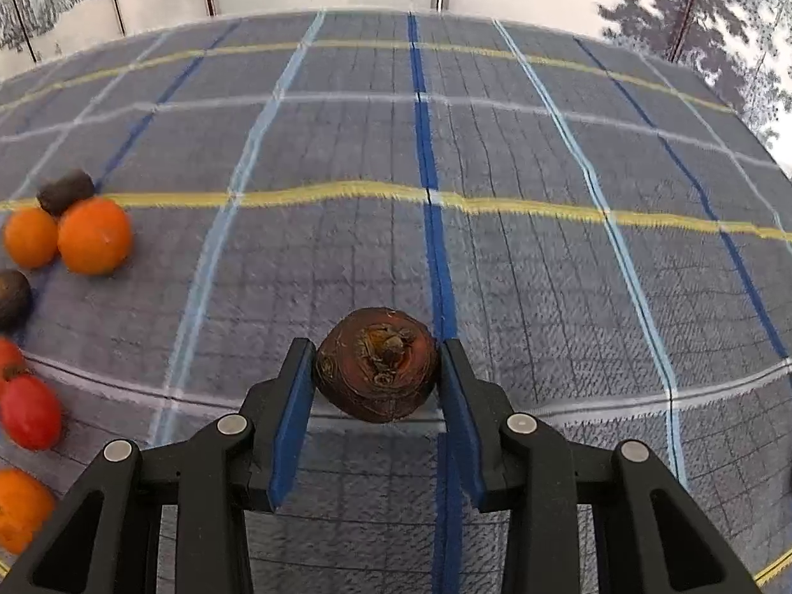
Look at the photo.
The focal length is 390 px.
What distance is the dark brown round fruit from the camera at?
104 mm

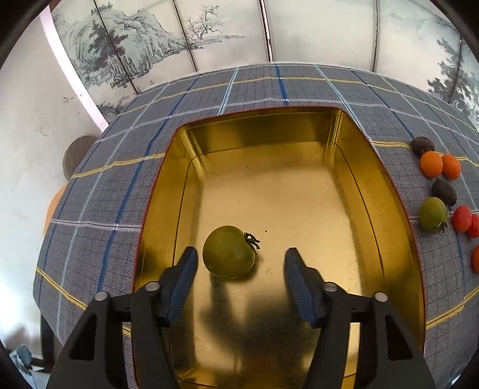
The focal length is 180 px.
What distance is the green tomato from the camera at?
113 mm

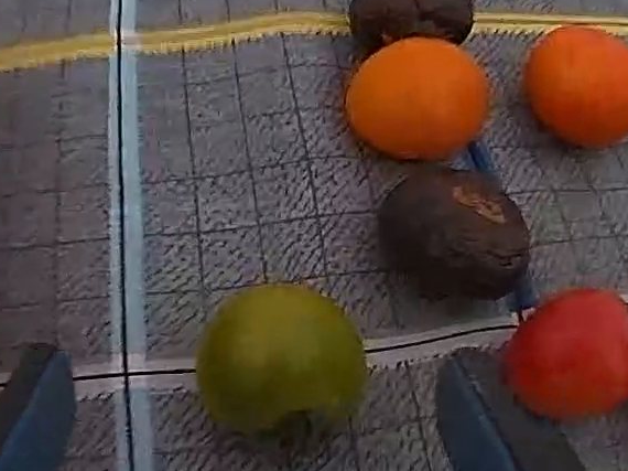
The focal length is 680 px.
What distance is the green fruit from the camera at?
130 mm

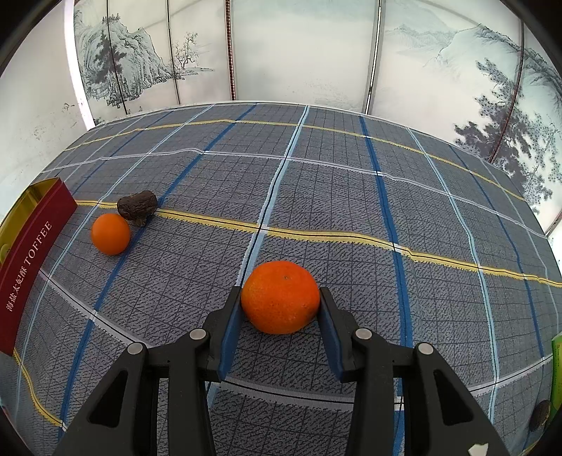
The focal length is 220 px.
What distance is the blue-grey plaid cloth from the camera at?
169 mm

